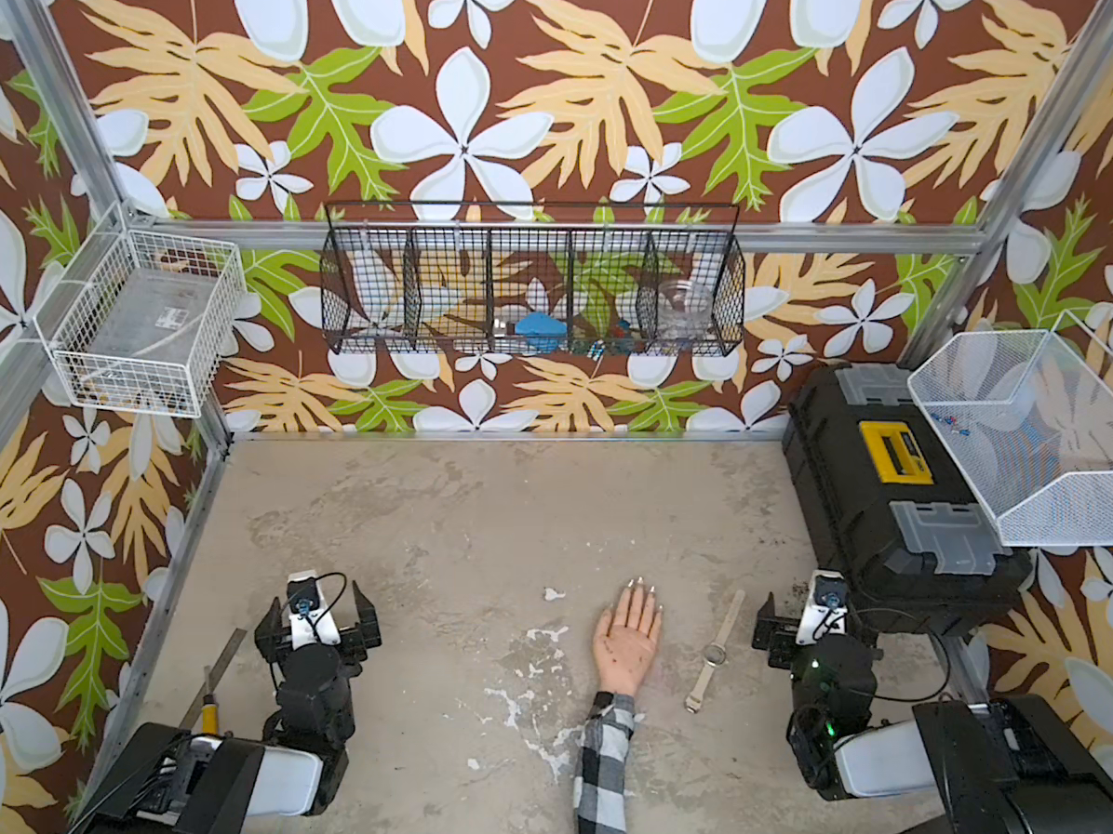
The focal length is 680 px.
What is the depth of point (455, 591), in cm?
104.1
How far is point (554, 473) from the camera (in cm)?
119.8
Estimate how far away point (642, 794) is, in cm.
84.6
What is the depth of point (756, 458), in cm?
120.0
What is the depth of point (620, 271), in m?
0.98
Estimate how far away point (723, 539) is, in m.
1.09
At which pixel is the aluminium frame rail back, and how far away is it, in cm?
(301, 225), 94.9 cm
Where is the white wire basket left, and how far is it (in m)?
(140, 324), 0.866 m
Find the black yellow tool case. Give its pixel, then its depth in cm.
(903, 541), 86.9 cm
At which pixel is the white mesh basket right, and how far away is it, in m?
(1058, 443), 0.835 m
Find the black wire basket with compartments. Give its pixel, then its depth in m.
(465, 278), 1.001 m
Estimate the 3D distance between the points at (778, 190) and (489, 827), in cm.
90.9
